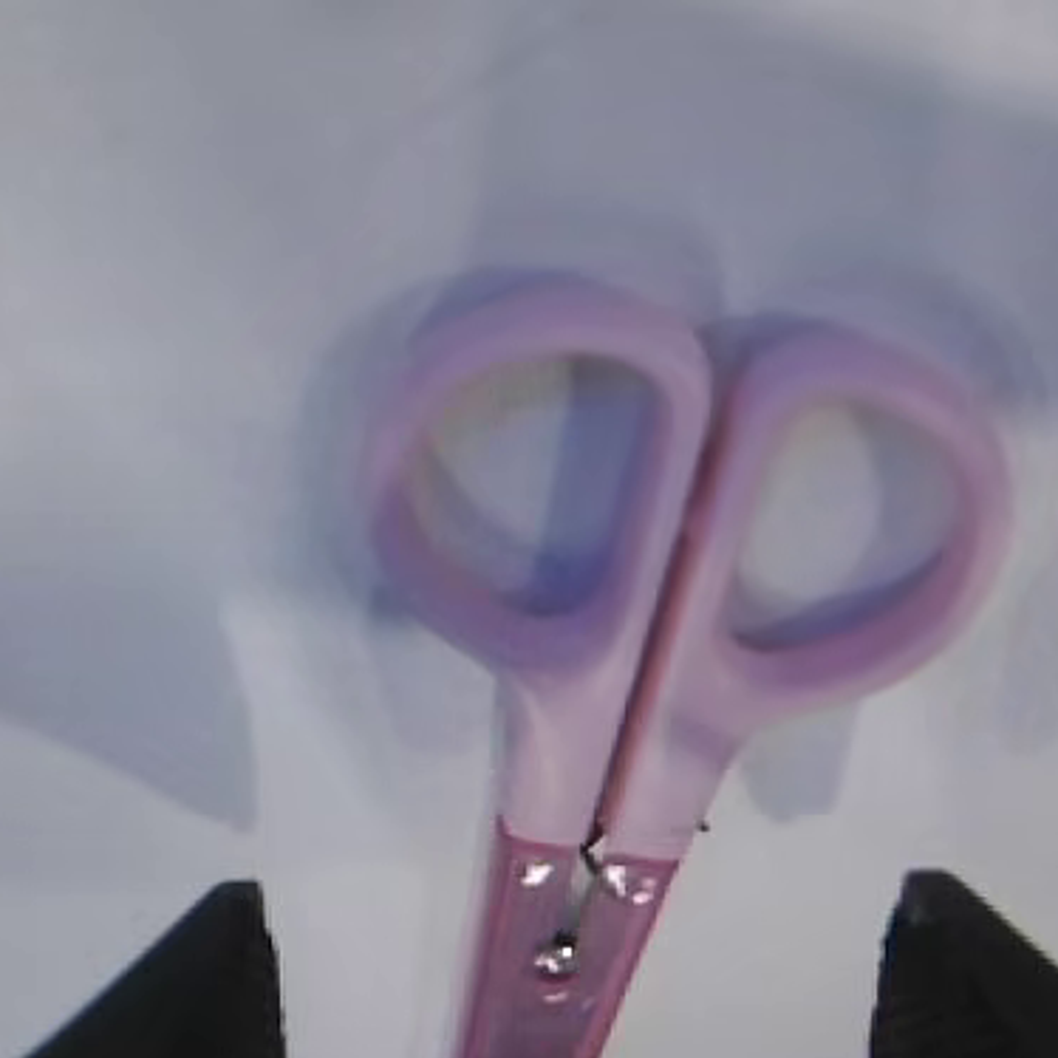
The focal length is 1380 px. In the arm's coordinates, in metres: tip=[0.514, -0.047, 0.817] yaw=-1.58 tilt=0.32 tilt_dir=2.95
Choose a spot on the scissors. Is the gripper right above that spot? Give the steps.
Scissors: pixel (632, 686)
Where the gripper would land: (578, 800)
Error right in the image ≈ 0.004 m
Error up in the image ≈ 0.012 m
Image right, in the arm's axes = (cos(yaw), sin(yaw)) = (cos(-1.58), sin(-1.58)) = (-0.009, -1.000)
Image up, in the arm's axes = (-sin(yaw), cos(yaw)) = (1.000, -0.009)
Move = error right · image right + error up · image up = 0.004 · (-0.009, -1.000) + 0.012 · (1.000, -0.009) = (0.012, -0.004) m
Goal = tip + move = (0.514, -0.047) + (0.012, -0.004) = (0.526, -0.051) m
Distance to move = √(0.012² + (-0.004)²) = 0.013 m
Lined up (within 0.02 m)? 0.013 < 0.02, so yes
